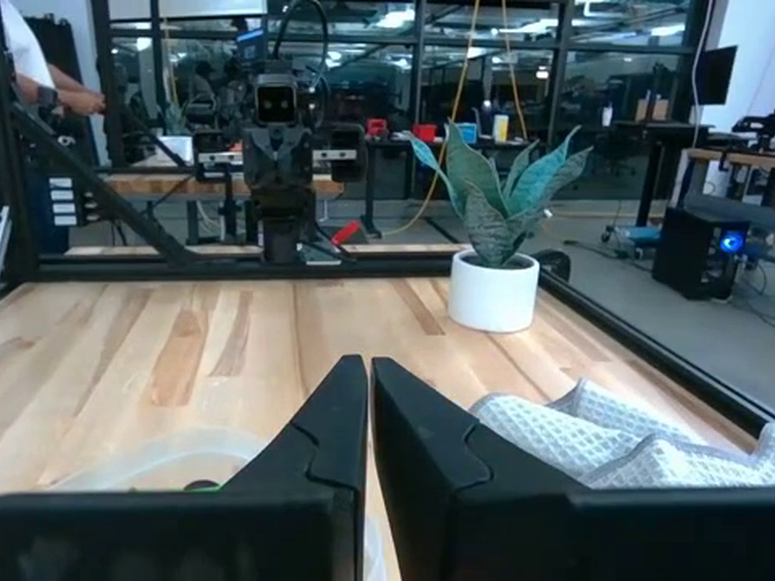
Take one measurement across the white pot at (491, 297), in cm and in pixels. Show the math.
Real size ≈ 9.4 cm
Opposite edges: (451, 289), (535, 294)
Apparent size = sqrt((535 - 451)^2 + (294 - 289)^2) = 84 px
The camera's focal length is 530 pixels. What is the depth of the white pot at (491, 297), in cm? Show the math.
Distance from the camera = focal length * real size / apparent size = 530 * 9.4 / 84 = 59.3 cm
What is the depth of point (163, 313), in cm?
63.7
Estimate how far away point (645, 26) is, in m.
4.205
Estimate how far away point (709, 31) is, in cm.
383.0
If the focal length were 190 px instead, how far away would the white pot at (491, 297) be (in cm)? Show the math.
Distance from the camera = focal length * real size / apparent size = 190 * 9.4 / 84 = 21.3 cm
